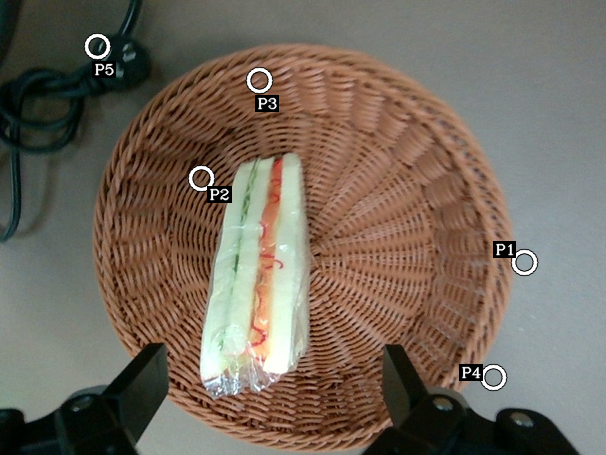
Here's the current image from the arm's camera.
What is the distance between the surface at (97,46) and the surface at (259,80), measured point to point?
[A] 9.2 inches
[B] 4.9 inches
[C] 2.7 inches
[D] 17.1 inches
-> [B] 4.9 inches
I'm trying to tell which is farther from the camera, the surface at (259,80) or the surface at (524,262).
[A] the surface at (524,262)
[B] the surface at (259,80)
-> [A] the surface at (524,262)
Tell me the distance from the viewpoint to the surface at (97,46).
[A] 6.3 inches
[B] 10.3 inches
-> [B] 10.3 inches
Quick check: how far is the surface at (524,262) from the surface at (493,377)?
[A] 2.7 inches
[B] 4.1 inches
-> [B] 4.1 inches
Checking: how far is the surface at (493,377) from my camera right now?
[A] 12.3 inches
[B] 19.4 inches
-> [A] 12.3 inches
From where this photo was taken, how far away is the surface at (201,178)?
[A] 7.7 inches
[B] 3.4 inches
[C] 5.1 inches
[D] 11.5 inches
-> [D] 11.5 inches
